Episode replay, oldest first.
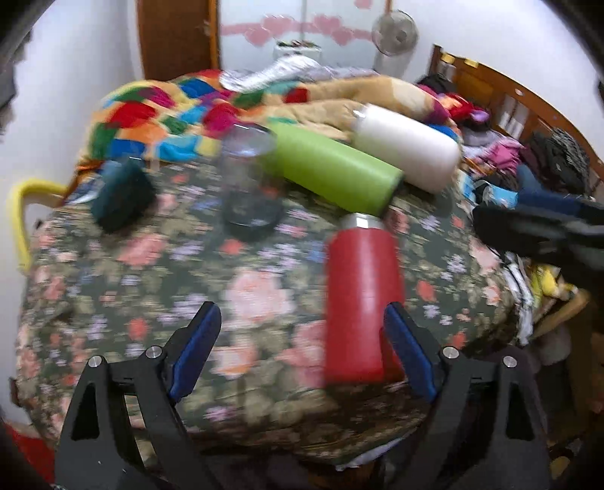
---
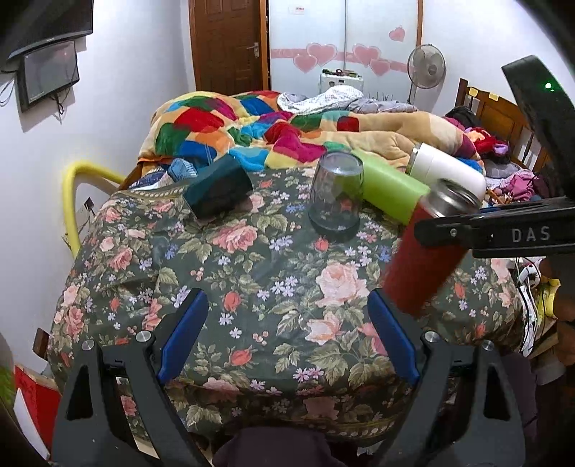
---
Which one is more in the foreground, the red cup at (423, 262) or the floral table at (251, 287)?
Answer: red cup
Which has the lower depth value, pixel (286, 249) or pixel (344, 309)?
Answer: pixel (344, 309)
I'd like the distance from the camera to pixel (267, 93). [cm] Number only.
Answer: 98.8
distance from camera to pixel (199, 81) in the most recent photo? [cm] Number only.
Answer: 215.3
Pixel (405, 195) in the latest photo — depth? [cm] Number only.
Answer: 25.6
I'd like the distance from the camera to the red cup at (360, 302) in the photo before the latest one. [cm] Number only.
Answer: 13.7
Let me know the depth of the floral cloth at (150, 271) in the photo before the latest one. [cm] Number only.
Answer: 20.1
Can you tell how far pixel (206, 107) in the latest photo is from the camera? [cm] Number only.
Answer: 70.3
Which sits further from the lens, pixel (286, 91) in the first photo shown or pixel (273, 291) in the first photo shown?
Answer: pixel (286, 91) in the first photo shown
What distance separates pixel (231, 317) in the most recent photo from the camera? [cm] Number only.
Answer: 21.2
